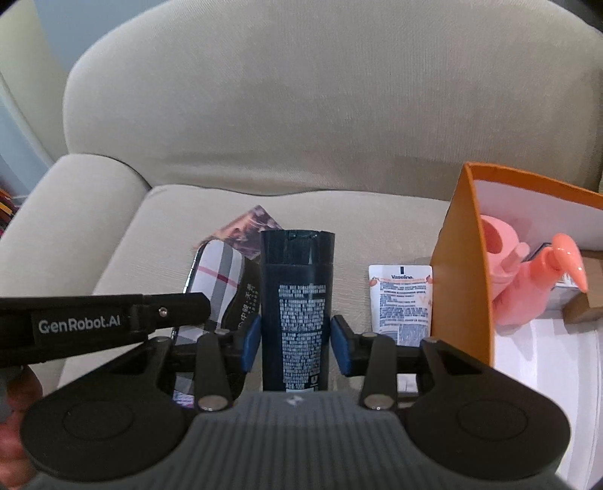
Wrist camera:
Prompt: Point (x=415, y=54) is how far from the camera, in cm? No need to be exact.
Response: 20

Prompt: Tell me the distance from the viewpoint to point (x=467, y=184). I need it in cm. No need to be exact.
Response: 14

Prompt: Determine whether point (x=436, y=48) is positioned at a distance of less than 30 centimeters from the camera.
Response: Yes.

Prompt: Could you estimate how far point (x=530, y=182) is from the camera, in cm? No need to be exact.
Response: 13

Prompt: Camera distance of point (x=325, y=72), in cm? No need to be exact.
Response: 24

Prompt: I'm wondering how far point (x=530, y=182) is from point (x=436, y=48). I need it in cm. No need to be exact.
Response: 16

